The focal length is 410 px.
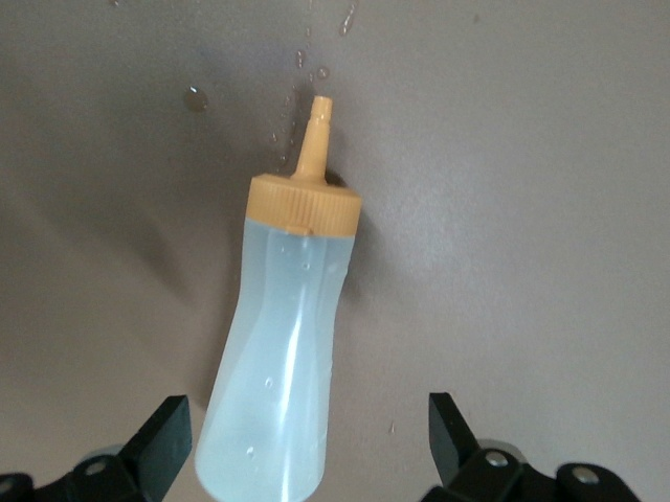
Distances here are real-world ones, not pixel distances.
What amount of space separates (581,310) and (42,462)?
0.354 metres

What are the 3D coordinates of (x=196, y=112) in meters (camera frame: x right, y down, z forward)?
(-0.073, -0.072, 0.207)

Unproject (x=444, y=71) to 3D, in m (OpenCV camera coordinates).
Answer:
(0.054, -0.092, 0.205)

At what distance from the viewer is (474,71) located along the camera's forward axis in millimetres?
205

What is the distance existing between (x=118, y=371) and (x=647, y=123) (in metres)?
0.332

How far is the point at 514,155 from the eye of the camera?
0.217 metres

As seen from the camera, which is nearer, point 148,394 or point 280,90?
point 280,90

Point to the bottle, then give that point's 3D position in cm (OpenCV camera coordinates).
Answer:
(284, 366), at (-2.4, 5.1, 18.0)

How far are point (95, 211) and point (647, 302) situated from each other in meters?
0.323

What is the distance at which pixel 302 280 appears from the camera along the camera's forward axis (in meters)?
0.176

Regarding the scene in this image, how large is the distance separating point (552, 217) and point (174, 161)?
20.9 cm

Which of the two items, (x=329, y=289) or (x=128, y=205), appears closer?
(x=329, y=289)

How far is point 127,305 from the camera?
234 millimetres

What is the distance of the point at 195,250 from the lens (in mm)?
227

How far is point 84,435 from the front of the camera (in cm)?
25.6

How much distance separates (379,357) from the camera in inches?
9.69

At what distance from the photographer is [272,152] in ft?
0.701
